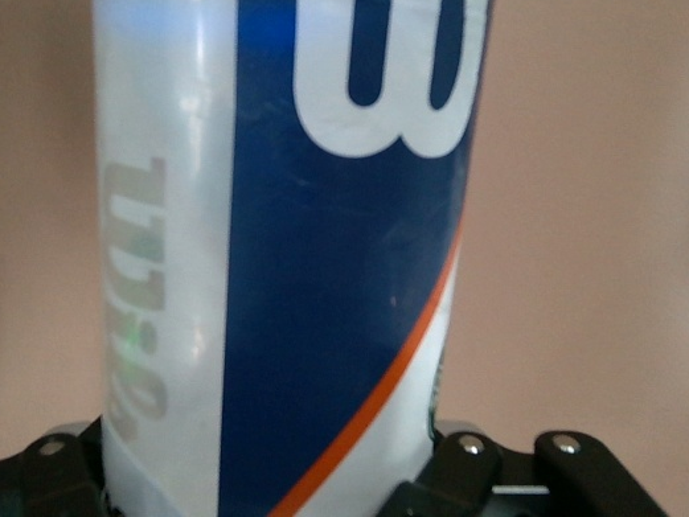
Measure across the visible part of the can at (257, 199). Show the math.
Real size ≈ 6.9 cm
Edge pixels: (101, 199), (462, 199)
Size in the image = 462 − 101 = 361 px
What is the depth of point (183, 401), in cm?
9.1
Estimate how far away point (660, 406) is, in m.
0.31
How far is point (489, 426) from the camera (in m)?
0.29
